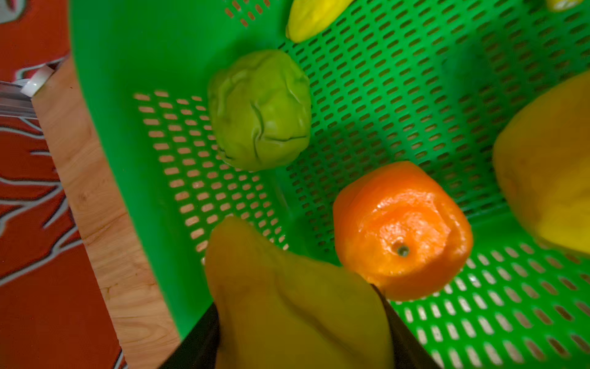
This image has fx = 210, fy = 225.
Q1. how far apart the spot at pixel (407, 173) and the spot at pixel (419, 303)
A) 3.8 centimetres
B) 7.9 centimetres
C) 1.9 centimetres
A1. B

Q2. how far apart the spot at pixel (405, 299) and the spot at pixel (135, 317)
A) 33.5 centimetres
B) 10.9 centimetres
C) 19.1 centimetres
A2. A

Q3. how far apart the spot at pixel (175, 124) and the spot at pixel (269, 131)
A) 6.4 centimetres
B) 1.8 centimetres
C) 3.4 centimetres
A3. A

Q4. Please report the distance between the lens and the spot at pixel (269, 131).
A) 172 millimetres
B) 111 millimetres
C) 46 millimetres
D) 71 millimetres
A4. B

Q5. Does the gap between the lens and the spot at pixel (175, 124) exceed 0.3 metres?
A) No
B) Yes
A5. A

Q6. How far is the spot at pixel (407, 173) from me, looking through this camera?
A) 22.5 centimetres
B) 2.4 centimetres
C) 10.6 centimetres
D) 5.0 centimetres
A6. C

